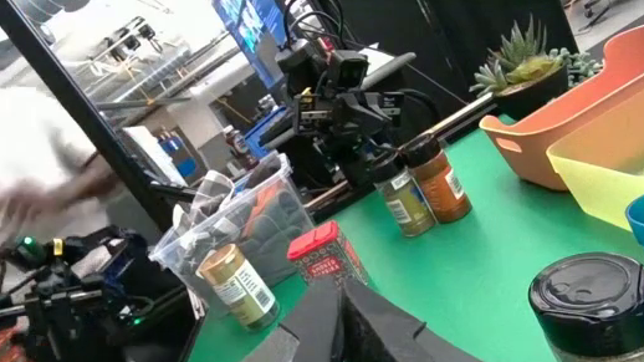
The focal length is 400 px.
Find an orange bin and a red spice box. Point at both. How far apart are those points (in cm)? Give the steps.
Orange bin: pixel (640, 59), depth ≈ 45.3 cm
Red spice box: pixel (323, 256), depth ≈ 47.2 cm
Offset across the image ≈ 42.5 cm
Depth offset = 47.2 - 45.3 = 1.9 cm
Distance = √(offset across the image² + depth offset²) = √(42.5² + 1.9²) = 42.5 cm
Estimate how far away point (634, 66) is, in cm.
46.1
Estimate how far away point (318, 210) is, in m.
0.779
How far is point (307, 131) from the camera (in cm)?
57.6
